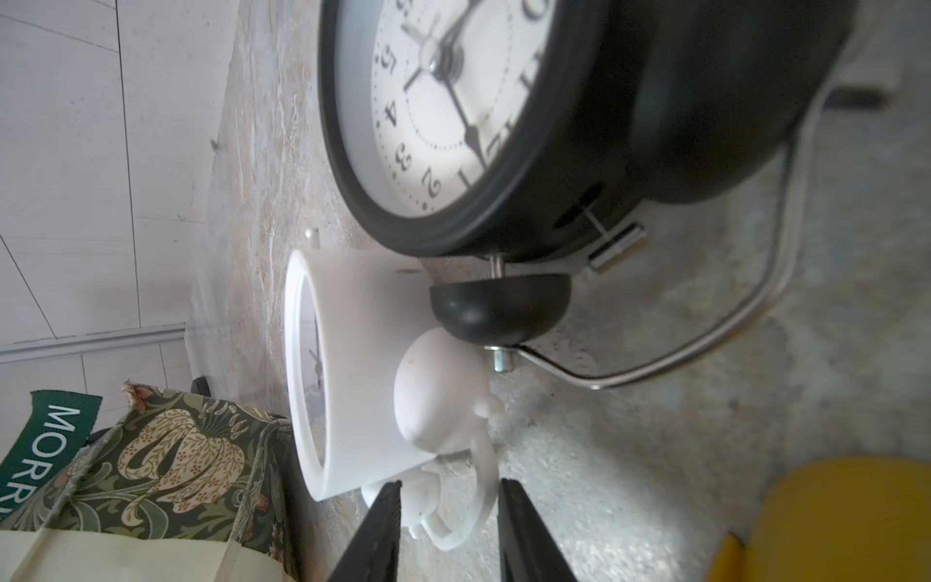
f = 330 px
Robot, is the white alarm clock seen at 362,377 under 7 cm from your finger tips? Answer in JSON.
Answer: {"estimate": true}
